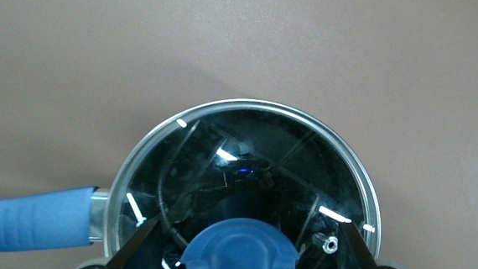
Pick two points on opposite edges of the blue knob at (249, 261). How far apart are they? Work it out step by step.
Actual size ~ 5.6 cm
Edges: (181, 261), (296, 261)
Apparent size = 296 - 181 = 115 px
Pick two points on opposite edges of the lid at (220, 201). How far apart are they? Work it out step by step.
Actual size ~ 16.8 cm
Edges: (109, 201), (376, 201)
Apparent size = 376 - 109 = 267 px
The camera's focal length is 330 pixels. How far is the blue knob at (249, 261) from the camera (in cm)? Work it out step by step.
Distance from the camera = focal length * actual size / apparent size = 330 * 5.6 / 115 = 16.1 cm
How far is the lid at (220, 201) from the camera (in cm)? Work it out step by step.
Distance from the camera = focal length * actual size / apparent size = 330 * 16.8 / 267 = 20.8 cm
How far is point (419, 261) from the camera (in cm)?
30.0
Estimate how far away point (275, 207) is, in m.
0.21
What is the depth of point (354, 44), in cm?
28.3
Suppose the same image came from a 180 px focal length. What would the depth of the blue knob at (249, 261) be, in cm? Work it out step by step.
Distance from the camera = focal length * actual size / apparent size = 180 * 5.6 / 115 = 8.8 cm
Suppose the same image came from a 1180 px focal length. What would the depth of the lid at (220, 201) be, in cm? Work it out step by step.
Distance from the camera = focal length * actual size / apparent size = 1180 * 16.8 / 267 = 74.2 cm
